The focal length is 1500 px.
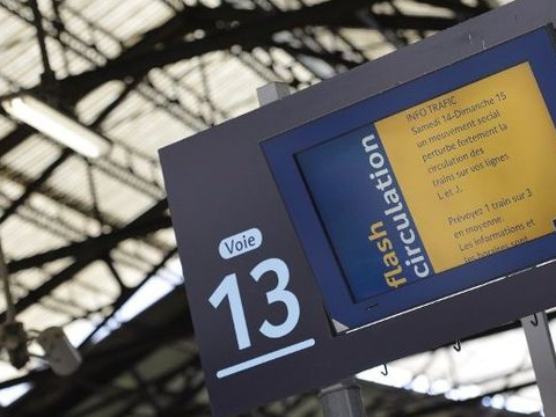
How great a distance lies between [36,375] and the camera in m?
32.1

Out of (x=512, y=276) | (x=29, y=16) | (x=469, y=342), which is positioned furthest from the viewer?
(x=469, y=342)

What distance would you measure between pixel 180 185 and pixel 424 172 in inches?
53.1

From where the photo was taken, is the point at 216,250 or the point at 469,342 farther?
the point at 469,342

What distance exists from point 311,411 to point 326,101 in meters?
34.7

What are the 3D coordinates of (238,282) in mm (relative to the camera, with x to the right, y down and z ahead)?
(-179, 329, 6716)

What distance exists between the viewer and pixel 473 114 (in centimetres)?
610

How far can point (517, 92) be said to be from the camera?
5993mm

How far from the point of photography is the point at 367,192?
625 cm

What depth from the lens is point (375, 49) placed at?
2640 cm

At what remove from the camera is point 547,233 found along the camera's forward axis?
5971 mm

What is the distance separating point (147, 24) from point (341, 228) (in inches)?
800

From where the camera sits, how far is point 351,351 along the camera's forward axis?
6.34 m

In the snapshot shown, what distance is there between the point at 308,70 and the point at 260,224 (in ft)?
69.5

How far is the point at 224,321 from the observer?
669 centimetres

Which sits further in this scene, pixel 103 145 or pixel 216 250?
pixel 103 145

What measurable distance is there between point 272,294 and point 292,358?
0.32 m

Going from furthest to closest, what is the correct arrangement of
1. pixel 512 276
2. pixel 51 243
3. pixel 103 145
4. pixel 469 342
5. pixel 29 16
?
pixel 469 342 > pixel 51 243 > pixel 29 16 > pixel 103 145 > pixel 512 276

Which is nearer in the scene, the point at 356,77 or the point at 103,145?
the point at 356,77

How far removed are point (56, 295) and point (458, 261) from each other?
85.1ft

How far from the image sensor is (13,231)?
28528 millimetres

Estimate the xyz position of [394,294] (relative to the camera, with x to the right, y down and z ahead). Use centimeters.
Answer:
(48, 35, 616)

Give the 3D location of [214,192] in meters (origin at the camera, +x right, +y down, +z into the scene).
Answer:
(-0.29, -0.07, 6.86)
